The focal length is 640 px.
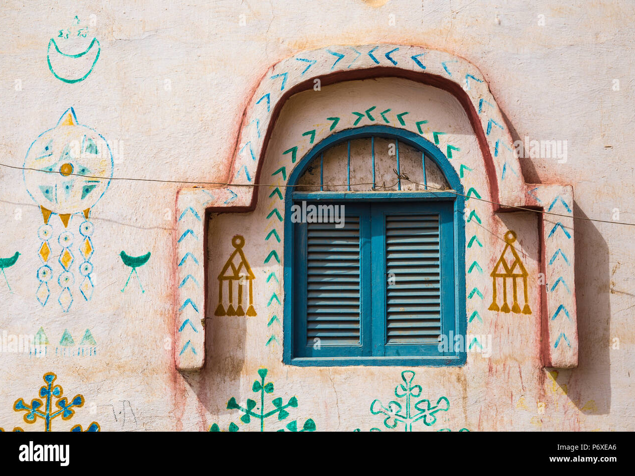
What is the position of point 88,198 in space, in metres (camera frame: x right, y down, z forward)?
(-1.75, -0.30, 4.85)

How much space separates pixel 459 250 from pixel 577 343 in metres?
1.06

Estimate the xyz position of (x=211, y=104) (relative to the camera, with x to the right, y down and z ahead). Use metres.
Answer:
(-0.82, -1.03, 4.91)

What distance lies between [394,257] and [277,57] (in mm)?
1795

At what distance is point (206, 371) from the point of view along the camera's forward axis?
15.4 ft

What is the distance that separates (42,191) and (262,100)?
5.97 ft

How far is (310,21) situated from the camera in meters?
4.95

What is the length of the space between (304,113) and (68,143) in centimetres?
183

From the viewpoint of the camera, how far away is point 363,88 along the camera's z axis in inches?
195

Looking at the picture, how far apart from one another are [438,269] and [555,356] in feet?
3.42

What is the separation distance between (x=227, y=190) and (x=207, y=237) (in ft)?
1.29

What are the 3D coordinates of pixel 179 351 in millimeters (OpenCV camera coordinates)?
(-995, 818, 4571)

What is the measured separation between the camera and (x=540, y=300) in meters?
4.73

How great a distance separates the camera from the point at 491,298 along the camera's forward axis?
4.77 m

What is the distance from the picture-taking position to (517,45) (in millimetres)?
4921

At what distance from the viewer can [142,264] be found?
478 cm

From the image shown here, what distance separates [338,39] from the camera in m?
4.94

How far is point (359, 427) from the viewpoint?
4.69 m
